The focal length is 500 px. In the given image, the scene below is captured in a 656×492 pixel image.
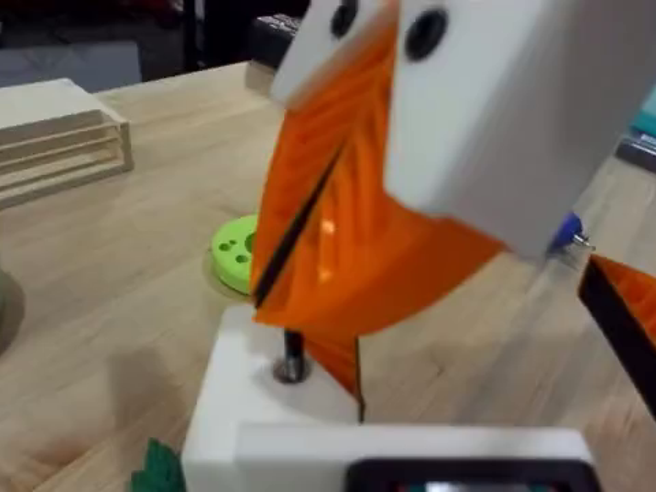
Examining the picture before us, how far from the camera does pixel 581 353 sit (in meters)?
0.393

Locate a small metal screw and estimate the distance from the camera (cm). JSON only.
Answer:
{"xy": [290, 368], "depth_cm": 12.7}

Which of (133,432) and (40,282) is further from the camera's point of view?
(40,282)

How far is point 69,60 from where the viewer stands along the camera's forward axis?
1.393 metres

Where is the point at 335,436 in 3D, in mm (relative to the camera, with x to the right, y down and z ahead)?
(2, 36, 95)

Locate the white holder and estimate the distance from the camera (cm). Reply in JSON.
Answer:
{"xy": [335, 438], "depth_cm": 9.5}

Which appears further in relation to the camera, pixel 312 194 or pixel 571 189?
pixel 312 194

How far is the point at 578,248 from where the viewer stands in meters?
0.514

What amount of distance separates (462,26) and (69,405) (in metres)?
0.302

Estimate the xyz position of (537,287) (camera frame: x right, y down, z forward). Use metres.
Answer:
(0.195, 0.039, 0.451)

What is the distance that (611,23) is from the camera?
9.1cm

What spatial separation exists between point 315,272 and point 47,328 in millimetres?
284

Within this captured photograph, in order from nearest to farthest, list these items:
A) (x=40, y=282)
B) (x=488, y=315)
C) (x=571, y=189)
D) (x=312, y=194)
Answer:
(x=571, y=189), (x=312, y=194), (x=40, y=282), (x=488, y=315)

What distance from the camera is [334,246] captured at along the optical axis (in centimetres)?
12.8

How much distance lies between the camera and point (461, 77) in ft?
0.312

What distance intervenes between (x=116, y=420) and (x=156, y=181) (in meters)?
0.262

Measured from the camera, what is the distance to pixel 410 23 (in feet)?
0.358

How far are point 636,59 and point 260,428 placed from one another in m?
0.106

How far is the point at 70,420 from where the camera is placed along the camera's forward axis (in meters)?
0.293
